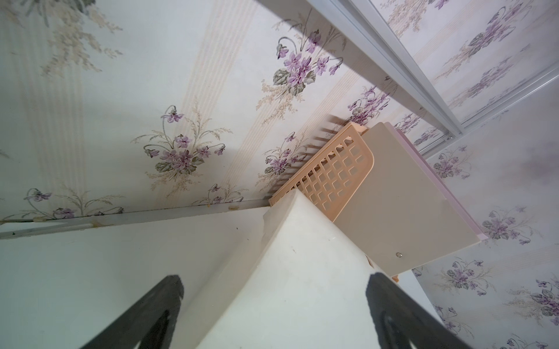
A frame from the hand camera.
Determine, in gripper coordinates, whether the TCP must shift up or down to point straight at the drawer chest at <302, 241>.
down
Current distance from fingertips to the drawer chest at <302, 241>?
approximately 10.1 centimeters
